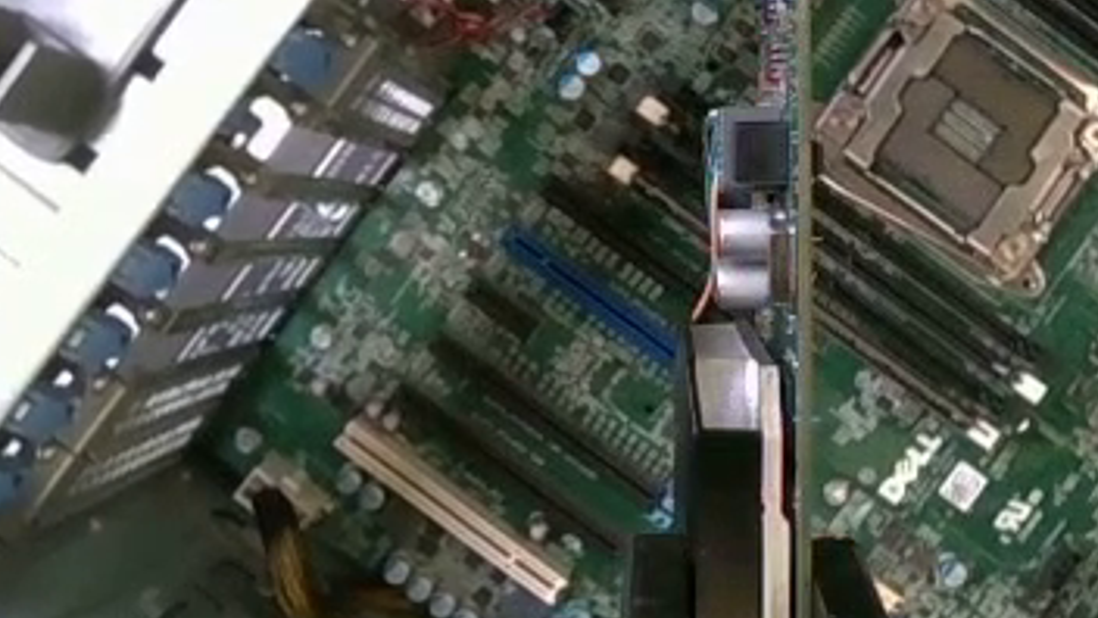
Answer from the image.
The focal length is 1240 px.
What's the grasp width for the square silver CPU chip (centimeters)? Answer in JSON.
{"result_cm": 8.2}
